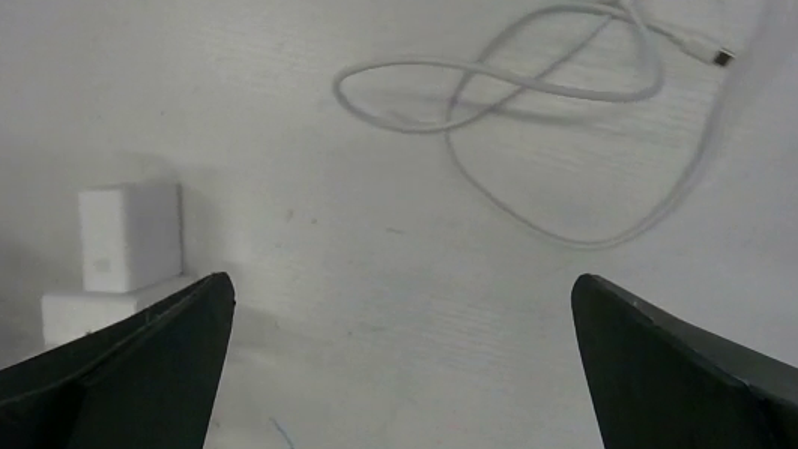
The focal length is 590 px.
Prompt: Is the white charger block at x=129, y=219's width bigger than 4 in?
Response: nope

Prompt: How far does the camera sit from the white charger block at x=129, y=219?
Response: 12.3 in

